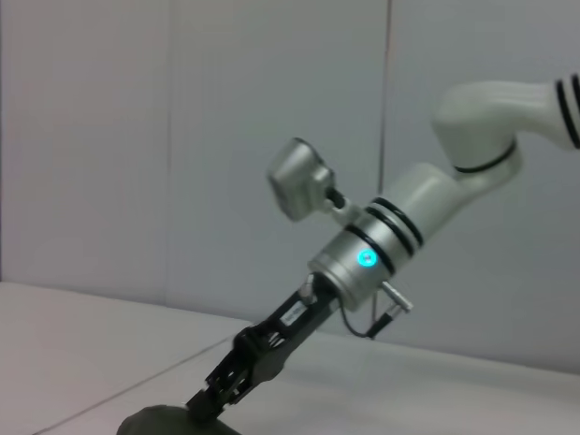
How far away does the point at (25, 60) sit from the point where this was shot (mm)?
around 970mm

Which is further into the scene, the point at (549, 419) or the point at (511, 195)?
the point at (511, 195)

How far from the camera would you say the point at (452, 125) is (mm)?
around 495mm

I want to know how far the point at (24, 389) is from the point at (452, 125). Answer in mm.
around 506mm

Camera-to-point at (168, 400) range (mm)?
around 591mm

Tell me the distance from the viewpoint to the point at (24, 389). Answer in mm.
around 603mm

